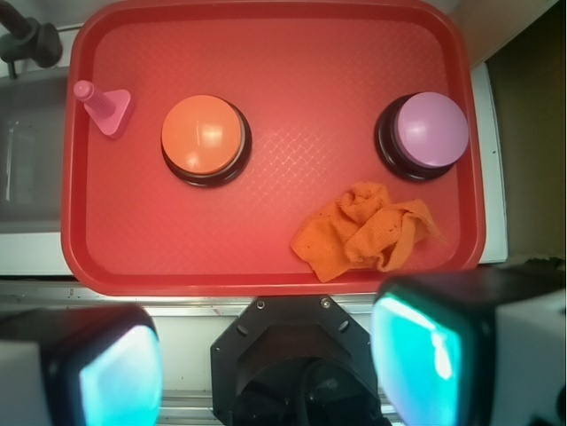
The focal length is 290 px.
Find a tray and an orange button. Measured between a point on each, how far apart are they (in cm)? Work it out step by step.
Tray: pixel (178, 267), depth ~ 27.6 cm
Orange button: pixel (204, 135), depth ~ 25.7 cm
Offset in the image plane ~ 12.3 cm
Depth offset = 27.6 - 25.7 = 1.9 cm
Straight-line distance = sqrt(offset in the image plane**2 + depth offset**2) = sqrt(12.3**2 + 1.9**2) = 12.4 cm
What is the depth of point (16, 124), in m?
0.28
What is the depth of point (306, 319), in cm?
26.0
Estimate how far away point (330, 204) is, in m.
0.28
